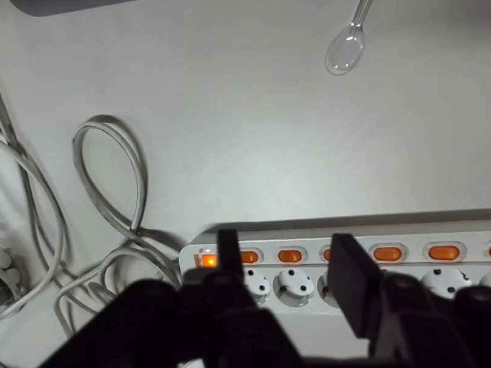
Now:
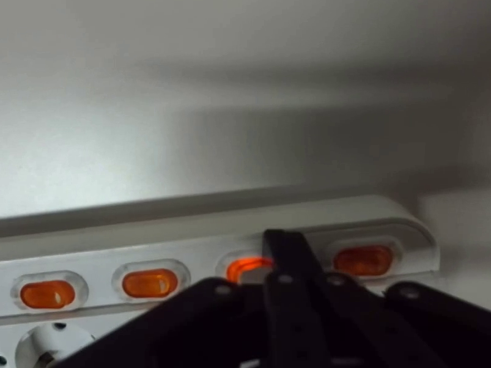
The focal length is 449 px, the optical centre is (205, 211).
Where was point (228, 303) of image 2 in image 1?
on the gripper
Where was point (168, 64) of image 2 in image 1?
[402, 149]
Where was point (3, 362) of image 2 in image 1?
[304, 288]
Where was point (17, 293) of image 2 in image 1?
[322, 253]
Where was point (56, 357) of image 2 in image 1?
[331, 289]
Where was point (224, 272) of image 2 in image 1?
[427, 252]
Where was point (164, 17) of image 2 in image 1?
[402, 127]
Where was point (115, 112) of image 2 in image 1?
[372, 171]
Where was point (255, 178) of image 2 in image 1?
[447, 206]
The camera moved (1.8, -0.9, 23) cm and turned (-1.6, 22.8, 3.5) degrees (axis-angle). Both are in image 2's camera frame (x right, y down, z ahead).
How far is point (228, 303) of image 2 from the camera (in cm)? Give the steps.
In image 1: it moves with the camera, so can't triangulate
Depth ≈ 11.5 cm
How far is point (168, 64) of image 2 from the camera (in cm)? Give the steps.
In image 1: (402, 149)
Lens distortion: small
Without the rotation = (402, 149) rotated by (1.6, -22.8, -3.5) degrees = (208, 136)
Parallax in y = 136 - 64 = 72 px
Pixels from centre = 136 - 211 = -75 px
Depth = (focal length · move down - pixels from centre · move ahead) / parallax = (449 · (-0.9) - (-75) · 23) / 72 = (-404.1 - (-1725)) / 72 = 1320.9 / 72 = 18.3 cm
